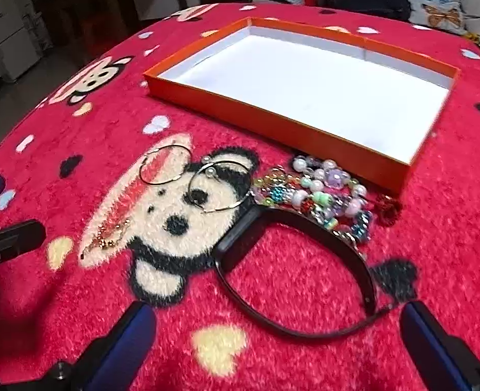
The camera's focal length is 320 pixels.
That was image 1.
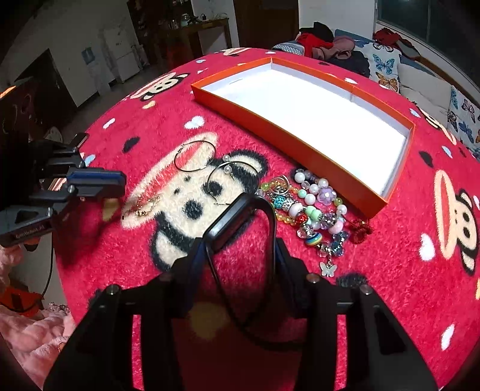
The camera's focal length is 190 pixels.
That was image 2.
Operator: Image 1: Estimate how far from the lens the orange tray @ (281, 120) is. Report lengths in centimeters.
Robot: It's about 23.3 cm away.
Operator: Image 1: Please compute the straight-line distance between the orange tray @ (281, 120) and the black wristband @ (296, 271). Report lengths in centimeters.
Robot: That's roughly 11.5 cm.
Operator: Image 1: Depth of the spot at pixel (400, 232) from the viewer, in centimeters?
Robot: Estimated at 18.8 cm.
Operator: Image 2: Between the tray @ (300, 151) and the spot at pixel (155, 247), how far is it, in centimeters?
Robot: It's about 15.6 cm.
